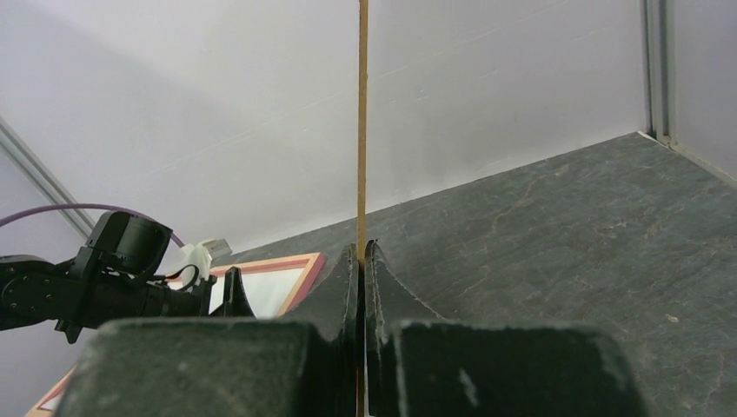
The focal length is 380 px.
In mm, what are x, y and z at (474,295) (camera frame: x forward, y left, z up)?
(464, -134, -106)

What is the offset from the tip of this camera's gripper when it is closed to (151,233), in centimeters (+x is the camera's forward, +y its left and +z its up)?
(24.2, 22.4, -0.8)

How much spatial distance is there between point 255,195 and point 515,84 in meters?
0.553

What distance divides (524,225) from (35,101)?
95.7 centimetres

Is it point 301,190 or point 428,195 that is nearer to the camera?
point 428,195

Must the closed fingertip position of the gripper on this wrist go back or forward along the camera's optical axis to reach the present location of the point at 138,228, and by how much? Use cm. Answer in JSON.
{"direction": "forward", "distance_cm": 23.5}

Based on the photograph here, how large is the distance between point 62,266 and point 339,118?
18.90 inches

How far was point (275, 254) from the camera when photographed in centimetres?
77.5

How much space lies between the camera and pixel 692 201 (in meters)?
0.449

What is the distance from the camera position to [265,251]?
0.802 meters

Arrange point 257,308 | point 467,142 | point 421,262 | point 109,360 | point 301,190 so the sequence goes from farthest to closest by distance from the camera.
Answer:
point 301,190 > point 467,142 > point 257,308 > point 421,262 > point 109,360

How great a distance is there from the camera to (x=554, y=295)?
41.8 centimetres

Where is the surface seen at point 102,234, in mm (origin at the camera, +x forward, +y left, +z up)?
(369, 262, -24)

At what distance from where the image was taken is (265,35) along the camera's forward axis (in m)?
0.645

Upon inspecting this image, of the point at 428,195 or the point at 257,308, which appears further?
the point at 428,195

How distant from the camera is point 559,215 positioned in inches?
20.71

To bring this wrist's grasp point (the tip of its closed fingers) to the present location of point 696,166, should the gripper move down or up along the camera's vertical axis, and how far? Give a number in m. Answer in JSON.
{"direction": "up", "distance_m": 0.075}

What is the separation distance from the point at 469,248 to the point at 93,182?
0.834 meters

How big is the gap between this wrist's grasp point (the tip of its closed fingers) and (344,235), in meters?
0.577

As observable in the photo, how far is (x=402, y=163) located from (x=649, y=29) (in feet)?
1.420

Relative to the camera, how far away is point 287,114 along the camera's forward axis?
710 mm

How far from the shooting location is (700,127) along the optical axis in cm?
53.1

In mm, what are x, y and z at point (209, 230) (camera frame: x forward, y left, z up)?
(873, 365, -48)

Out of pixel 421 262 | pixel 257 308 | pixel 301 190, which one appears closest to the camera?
pixel 421 262

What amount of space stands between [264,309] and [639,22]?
735 millimetres

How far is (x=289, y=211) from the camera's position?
0.818m

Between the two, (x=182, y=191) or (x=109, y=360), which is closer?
(x=109, y=360)
